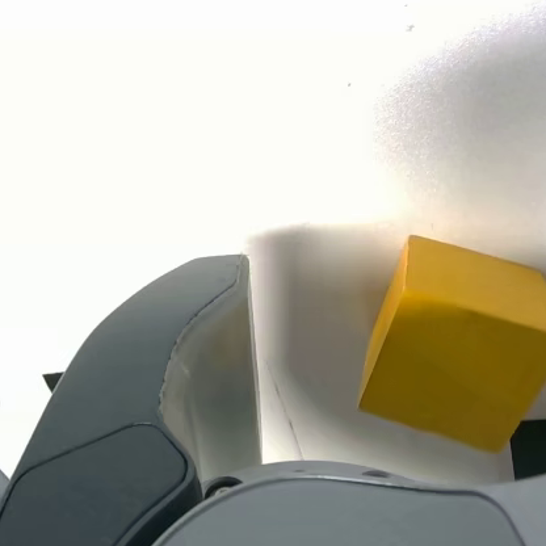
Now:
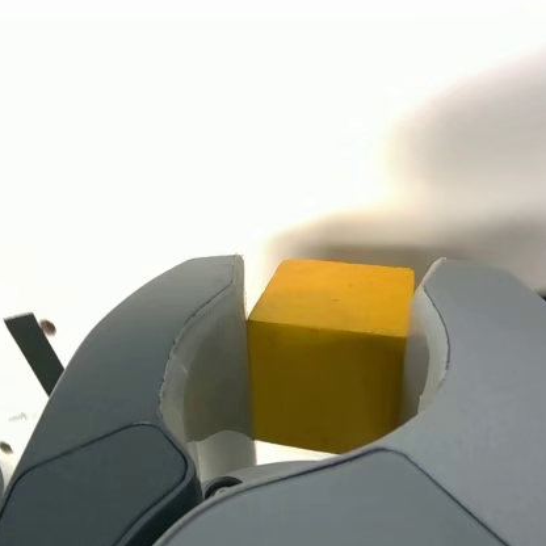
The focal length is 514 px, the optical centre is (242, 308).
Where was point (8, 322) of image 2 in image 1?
[47, 377]
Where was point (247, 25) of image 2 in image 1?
[354, 97]
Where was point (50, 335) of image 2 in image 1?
hidden
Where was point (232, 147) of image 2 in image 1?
[321, 227]
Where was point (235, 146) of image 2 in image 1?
[324, 226]
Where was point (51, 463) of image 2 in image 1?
on the gripper
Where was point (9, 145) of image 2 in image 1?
[62, 200]
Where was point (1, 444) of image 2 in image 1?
hidden
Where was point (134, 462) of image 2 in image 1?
on the gripper
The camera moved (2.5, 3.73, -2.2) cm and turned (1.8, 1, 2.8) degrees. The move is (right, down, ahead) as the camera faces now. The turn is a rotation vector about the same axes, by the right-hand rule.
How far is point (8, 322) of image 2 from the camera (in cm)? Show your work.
Match in image 1: (47, 377)
Lens distortion: small
Corrected for the turn = (47, 377) rotated by (-1.8, -1, -2.8) degrees = (40, 404)
Disparity in y = 404 - 322 = 82 px
Pixels from centre = 404 - 308 = 96 px
Depth = (focal length · move down - pixels from centre · move ahead) / disparity = (514 · 3.73 - 96 · (-2.2)) / 82 = (1917.22 - (-211.2)) / 82 = 2128.42 / 82 = 26.0 cm
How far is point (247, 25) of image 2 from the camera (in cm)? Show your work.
Match in image 1: (354, 97)
Lens distortion: small
Corrected for the turn = (354, 97) rotated by (-1.8, -1, -2.8) degrees = (333, 111)
Disparity in x = 333 - 247 = 86 px
Pixels from centre = 333 - 242 = 91 px
Depth = (focal length · move right - pixels from centre · move ahead) / disparity = (514 · 2.5 - 91 · (-2.2)) / 86 = (1285 - (-200.2)) / 86 = 1485.2 / 86 = 17.3 cm
